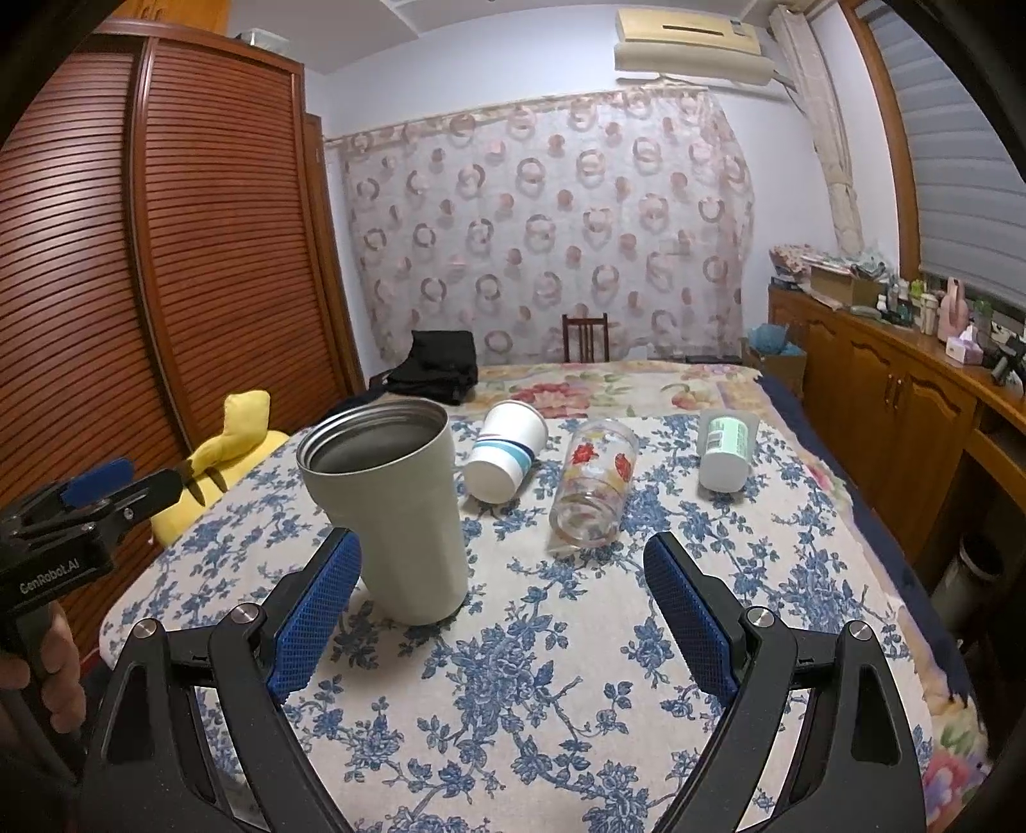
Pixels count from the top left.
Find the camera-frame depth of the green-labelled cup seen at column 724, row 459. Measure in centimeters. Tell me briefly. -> About 30.2 cm from the camera.
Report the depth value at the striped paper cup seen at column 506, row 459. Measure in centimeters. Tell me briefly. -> Roughly 34.0 cm from the viewpoint.
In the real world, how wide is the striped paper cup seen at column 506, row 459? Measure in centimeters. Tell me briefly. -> 5.7 cm, roughly.
